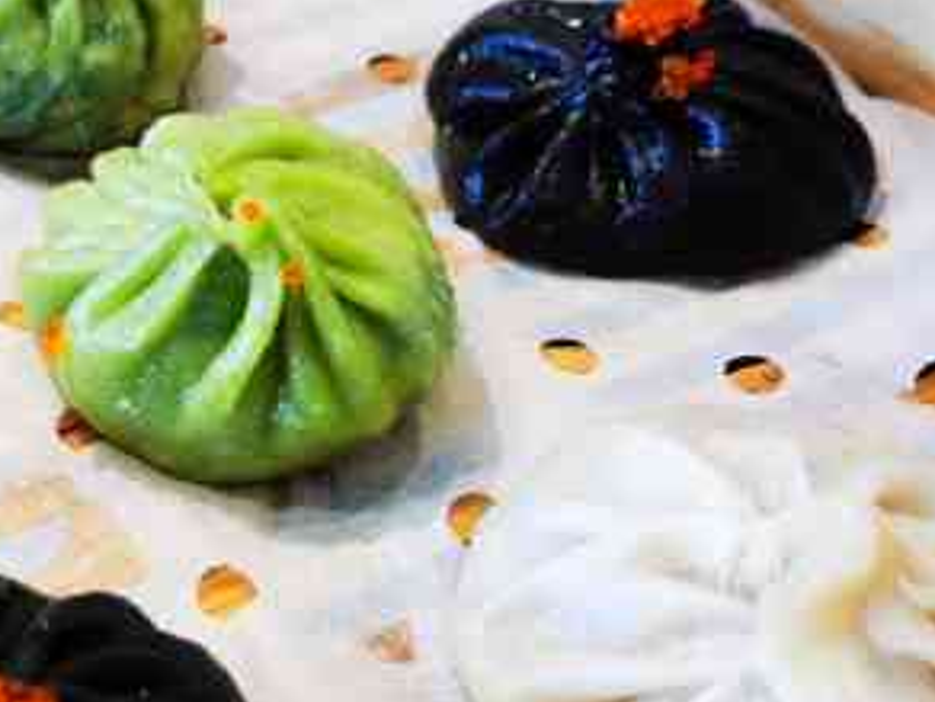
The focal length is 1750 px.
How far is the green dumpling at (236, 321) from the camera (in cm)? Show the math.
Opposite edges: (18, 296), (454, 296)
True span ≈ 4.8 cm
Span in pixels = 454 - 18 = 436 px
Depth = focal length · true span / span in pixels = 1750 · 4.8 / 436 = 19.3 cm
